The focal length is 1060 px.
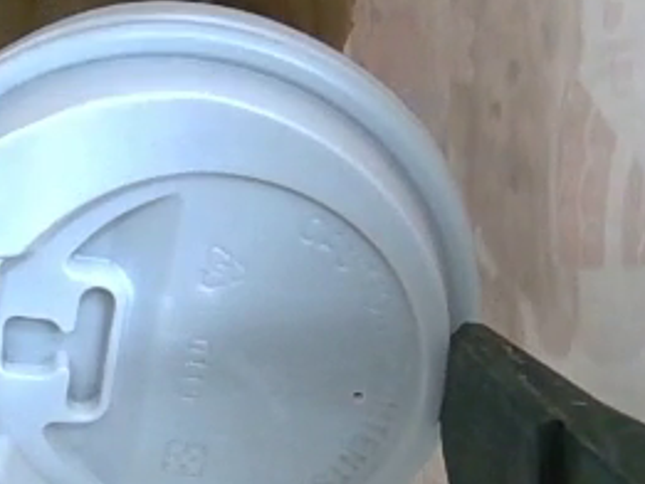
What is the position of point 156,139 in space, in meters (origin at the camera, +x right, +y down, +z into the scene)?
(-0.020, -0.012, 0.127)

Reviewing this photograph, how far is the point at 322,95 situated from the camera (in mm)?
134

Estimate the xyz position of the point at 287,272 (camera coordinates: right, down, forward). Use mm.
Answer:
(-5, 4, 135)

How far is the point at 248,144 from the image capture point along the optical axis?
5.04 inches

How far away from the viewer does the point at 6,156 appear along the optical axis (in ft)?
0.41

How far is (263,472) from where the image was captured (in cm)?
14.5

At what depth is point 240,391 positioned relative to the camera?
0.459 ft

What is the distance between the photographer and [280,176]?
0.13 metres

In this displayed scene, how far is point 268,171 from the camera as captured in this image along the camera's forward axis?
0.424 feet

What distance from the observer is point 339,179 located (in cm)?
13.1

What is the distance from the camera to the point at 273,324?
13.7cm
